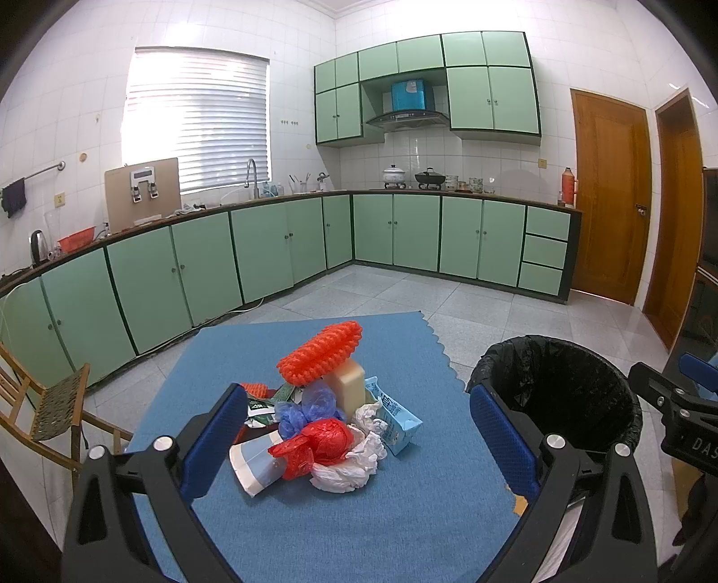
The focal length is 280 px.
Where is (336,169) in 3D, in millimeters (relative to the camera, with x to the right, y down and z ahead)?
(-270, -1621, 2997)

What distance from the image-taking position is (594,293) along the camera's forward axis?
1918mm

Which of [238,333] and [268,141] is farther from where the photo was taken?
[268,141]

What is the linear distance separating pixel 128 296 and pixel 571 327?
9.063 ft

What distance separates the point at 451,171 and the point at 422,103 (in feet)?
2.415

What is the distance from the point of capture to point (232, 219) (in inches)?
63.94

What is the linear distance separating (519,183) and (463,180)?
582mm

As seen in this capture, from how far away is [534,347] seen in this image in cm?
48.7

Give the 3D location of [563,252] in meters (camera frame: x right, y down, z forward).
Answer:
(1.555, -0.402, 1.642)

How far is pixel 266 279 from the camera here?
1.981 meters

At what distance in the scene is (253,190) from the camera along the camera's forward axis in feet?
6.957

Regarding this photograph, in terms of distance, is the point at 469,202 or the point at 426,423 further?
the point at 469,202

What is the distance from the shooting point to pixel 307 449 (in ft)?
0.844

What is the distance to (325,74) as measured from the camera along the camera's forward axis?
2206 mm

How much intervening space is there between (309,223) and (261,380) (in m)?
1.941

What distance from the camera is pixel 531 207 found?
5.525 ft

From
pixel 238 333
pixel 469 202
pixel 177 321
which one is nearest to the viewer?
pixel 238 333
